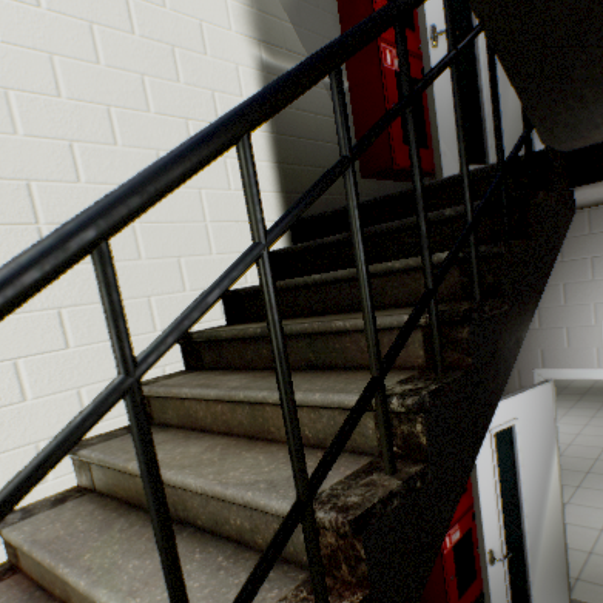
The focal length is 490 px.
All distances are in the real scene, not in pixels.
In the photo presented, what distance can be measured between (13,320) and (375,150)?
252 centimetres

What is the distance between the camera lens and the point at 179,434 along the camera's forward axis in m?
1.88

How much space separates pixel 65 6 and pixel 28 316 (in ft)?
4.23

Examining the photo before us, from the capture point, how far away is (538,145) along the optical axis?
14.0 metres

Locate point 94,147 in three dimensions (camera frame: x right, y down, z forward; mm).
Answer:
(-875, -634, 2269)

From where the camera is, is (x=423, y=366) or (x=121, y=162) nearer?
(x=423, y=366)

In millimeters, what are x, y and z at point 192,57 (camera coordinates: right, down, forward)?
(-538, -1190, 2698)

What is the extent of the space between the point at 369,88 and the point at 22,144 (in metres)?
2.27

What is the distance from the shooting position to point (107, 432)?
211 centimetres

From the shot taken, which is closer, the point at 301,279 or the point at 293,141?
the point at 301,279

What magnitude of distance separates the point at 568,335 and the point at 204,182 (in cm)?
288

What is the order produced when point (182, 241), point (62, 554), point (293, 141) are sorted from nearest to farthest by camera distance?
point (62, 554)
point (182, 241)
point (293, 141)

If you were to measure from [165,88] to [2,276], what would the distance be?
220 cm

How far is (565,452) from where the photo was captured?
717 cm

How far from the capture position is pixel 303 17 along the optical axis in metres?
3.35

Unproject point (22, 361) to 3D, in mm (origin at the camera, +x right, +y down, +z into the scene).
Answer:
(-1070, 247, 1944)

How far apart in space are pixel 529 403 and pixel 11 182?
3491 mm

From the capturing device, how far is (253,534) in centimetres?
123

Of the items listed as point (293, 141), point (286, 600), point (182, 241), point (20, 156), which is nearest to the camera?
point (286, 600)

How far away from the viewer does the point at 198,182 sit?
8.64ft

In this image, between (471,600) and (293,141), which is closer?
(293,141)

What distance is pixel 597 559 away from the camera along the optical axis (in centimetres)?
449

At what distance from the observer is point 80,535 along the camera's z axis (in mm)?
1504
